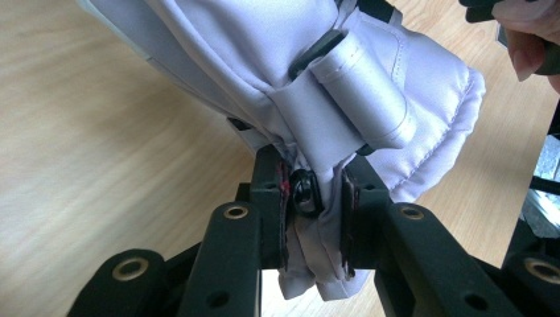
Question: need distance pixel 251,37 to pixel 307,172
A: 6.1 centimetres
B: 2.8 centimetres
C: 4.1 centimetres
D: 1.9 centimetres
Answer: C

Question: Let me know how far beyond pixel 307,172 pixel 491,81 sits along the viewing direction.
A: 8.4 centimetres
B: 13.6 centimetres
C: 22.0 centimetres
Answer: C

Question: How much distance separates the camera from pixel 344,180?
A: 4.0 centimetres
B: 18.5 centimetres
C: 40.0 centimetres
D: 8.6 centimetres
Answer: D

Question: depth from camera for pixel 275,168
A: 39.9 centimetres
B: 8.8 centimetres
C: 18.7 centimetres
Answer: B

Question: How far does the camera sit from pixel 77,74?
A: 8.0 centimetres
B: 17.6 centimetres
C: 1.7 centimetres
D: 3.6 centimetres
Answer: B

